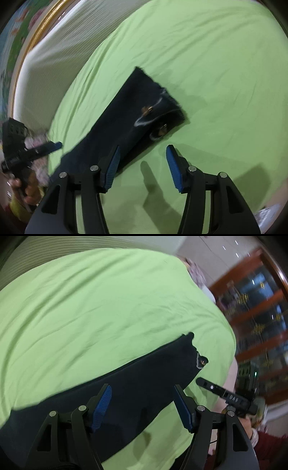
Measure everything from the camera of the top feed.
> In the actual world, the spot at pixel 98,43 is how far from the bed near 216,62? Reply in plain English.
Close to 514mm.
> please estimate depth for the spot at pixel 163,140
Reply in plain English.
171mm or so.
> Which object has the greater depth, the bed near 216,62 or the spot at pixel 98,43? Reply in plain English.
The spot at pixel 98,43, it's more distant.
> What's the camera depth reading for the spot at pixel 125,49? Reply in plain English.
Approximately 326mm.
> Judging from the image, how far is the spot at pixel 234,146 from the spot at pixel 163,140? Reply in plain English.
Around 109mm.
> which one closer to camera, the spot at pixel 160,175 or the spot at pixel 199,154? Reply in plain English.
The spot at pixel 199,154 is nearer the lens.
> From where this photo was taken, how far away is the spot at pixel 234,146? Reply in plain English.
Roughly 106mm.
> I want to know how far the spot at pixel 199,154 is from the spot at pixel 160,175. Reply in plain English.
Estimated: 66mm.
